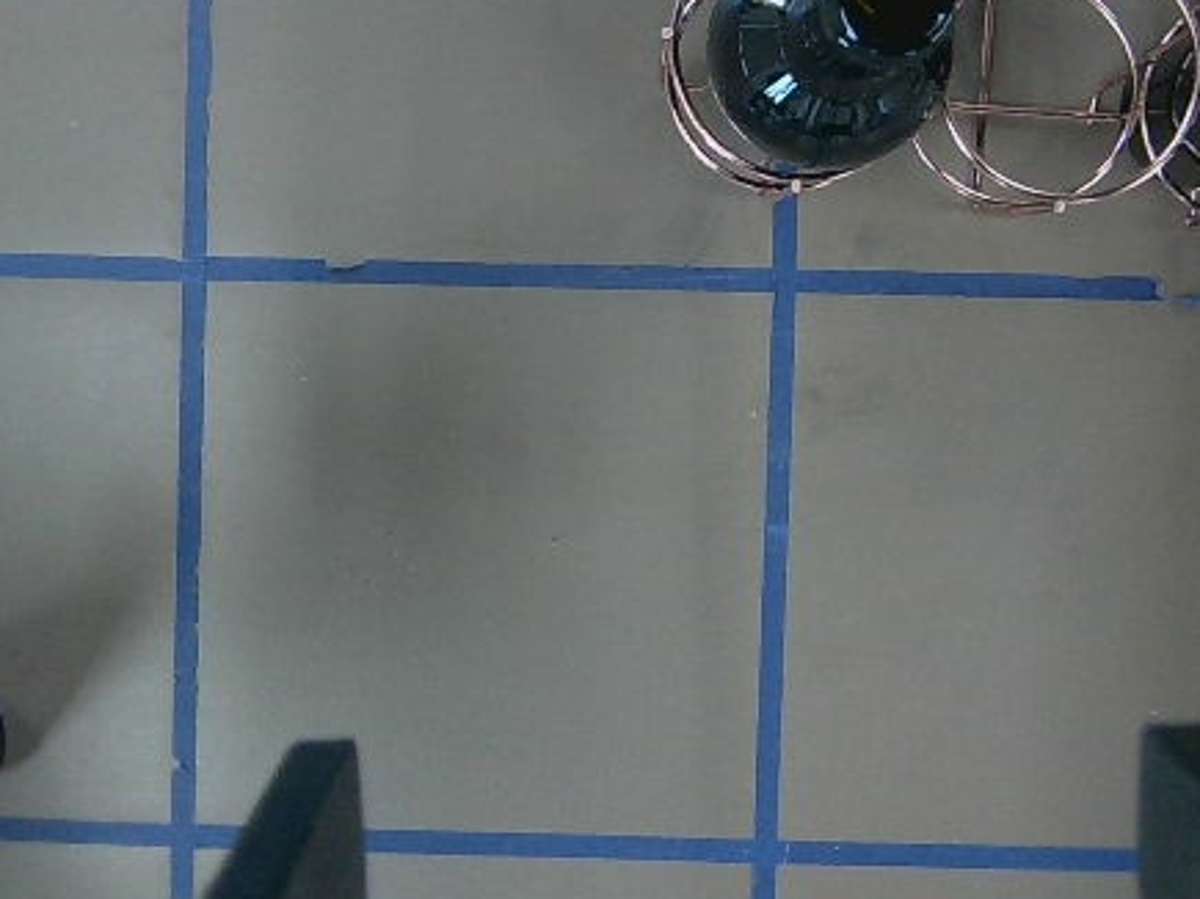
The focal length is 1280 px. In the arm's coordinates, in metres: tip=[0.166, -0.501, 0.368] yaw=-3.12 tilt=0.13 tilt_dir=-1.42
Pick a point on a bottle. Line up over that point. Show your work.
Bottle: at (834, 17)
Going straight down, the gripper lands at: (694, 460)
Error right in the picture ≈ 0.029 m
Error up in the picture ≈ 0.121 m
Picture right, in the arm's axes = (cos(yaw), sin(yaw)) = (cos(-3.12), sin(-3.12)) = (-1.000, -0.022)
Picture up, in the arm's axes = (-sin(yaw), cos(yaw)) = (0.022, -1.000)
Move = error right × picture right + error up × picture up = 0.029 × (-1.000, -0.022) + 0.121 × (0.022, -1.000) = (-0.026, -0.122) m
Target = tip + move = (0.166, -0.501) + (-0.026, -0.122) = (0.140, -0.623) m
Length of the move = √((-0.026)² + (-0.122)²) = 0.125 m
Lined up before moving (within 0.02 m)? 0.125 ≥ 0.02, so no
